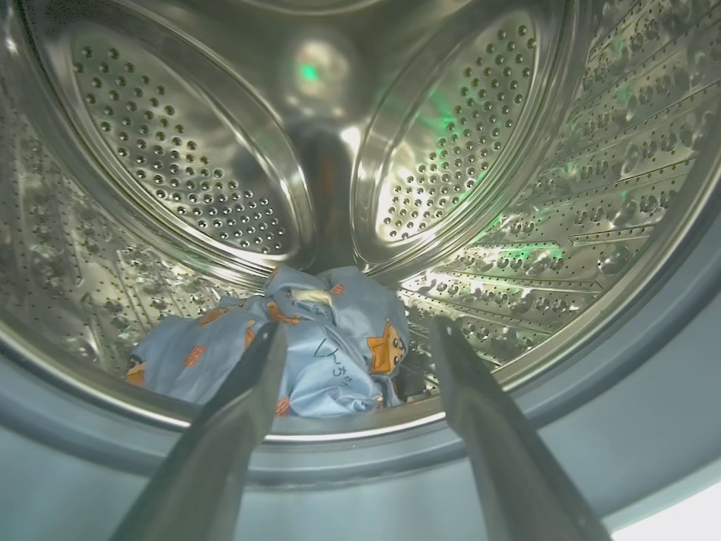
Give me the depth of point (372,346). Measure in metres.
0.29 metres
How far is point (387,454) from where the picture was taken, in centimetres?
23 centimetres
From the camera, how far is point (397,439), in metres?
0.24 metres
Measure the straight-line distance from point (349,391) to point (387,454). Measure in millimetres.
48 millimetres
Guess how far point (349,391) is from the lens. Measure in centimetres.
26 centimetres
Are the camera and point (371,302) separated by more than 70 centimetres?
No
